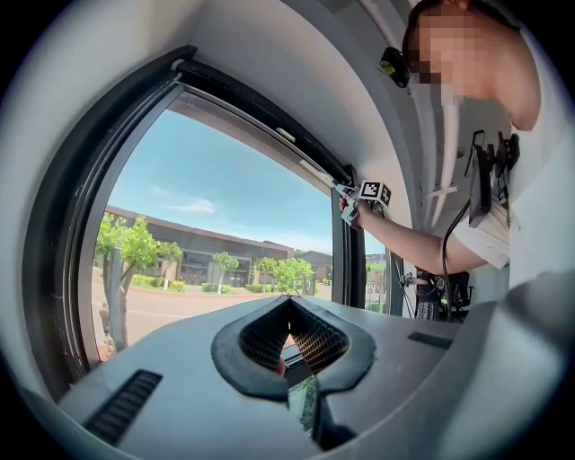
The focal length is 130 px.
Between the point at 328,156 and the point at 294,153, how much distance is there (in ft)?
0.504

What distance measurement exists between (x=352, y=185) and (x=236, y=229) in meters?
0.620

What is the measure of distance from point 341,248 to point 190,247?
1.879 ft

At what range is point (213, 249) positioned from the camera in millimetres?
314

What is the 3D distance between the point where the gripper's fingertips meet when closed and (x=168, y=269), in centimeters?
30.8

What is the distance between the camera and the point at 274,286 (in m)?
0.413

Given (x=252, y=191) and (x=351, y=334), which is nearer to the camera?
(x=351, y=334)

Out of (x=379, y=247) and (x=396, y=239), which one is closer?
(x=396, y=239)

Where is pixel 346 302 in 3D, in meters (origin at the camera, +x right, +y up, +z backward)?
(0.247, -0.314, -0.520)

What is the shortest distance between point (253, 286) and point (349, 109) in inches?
28.53

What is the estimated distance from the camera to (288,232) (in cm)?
48.4

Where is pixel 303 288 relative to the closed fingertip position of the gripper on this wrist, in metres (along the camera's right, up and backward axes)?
(0.046, -0.171, -0.378)

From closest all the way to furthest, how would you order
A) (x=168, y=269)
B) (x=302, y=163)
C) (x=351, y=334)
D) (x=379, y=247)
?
(x=351, y=334)
(x=168, y=269)
(x=302, y=163)
(x=379, y=247)

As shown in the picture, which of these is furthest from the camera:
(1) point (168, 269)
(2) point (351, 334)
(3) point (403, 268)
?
(3) point (403, 268)

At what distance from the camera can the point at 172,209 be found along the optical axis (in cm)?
25.7

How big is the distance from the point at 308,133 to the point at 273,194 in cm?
33.2

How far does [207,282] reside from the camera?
29.2 centimetres

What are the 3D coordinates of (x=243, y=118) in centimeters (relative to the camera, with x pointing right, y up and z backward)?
(-16.5, 41.1, -40.4)

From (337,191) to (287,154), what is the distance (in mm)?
326

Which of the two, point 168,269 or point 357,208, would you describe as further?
point 357,208

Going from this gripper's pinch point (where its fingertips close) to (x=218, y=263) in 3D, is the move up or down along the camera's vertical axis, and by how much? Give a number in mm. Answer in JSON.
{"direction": "down", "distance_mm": 33}

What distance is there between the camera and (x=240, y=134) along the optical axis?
0.402m

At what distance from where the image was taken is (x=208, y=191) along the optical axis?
32.1cm

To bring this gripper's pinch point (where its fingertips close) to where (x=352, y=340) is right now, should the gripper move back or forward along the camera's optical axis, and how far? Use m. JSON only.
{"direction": "back", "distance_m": 0.061}

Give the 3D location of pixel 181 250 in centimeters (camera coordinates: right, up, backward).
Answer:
(-24.8, -4.8, -26.4)

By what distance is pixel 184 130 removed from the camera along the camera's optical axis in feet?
0.905

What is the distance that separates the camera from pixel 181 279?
0.840 ft
